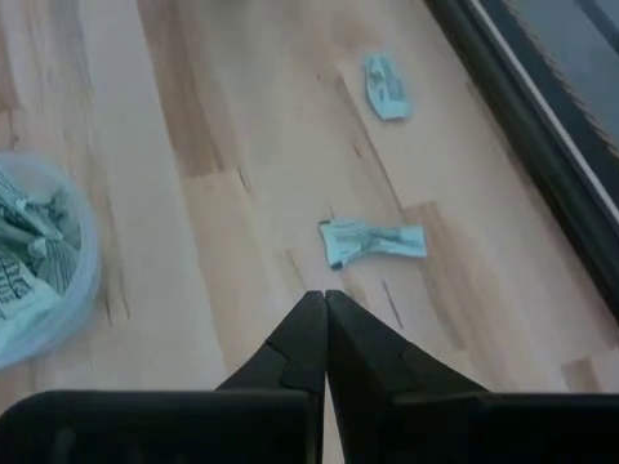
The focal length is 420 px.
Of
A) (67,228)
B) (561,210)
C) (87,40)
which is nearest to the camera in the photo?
(67,228)

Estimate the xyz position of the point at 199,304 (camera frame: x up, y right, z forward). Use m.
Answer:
(-0.041, -0.063, 0.231)

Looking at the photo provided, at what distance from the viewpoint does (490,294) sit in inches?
9.97

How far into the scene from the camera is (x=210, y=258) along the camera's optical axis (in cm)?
24.3

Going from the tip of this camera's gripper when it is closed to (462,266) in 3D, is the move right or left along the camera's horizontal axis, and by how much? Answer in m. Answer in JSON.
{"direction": "right", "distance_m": 0.088}

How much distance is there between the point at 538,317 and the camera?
0.251 metres

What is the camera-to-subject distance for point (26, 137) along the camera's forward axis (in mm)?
260

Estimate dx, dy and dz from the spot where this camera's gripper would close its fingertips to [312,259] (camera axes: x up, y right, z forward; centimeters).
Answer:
(0.3, -0.2, 14.0)

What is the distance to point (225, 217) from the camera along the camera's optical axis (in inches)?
9.99

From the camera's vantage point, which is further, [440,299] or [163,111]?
[163,111]

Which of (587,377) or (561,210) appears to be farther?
(561,210)

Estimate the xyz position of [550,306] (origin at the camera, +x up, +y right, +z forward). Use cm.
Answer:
(-4.4, 14.2, 25.5)

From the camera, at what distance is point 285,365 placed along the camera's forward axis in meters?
0.065

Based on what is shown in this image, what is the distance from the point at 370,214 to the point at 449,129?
0.297 ft

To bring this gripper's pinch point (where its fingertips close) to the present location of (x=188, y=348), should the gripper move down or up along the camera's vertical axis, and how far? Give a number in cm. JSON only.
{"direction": "down", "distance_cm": 4.4}

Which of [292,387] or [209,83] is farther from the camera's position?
[209,83]

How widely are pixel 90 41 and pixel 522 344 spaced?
35.2 centimetres

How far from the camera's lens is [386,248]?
248 millimetres

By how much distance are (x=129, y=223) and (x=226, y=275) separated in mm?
68

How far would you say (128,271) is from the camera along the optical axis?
0.769ft

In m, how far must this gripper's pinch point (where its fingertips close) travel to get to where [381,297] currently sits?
0.142

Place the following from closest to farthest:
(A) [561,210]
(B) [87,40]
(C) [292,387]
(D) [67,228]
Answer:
(C) [292,387] → (D) [67,228] → (A) [561,210] → (B) [87,40]

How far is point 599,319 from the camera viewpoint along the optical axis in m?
0.255

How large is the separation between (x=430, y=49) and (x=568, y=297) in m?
0.202

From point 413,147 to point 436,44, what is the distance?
101mm

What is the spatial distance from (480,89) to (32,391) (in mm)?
343

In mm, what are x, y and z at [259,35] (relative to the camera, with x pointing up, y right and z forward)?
(149, -38, 315)
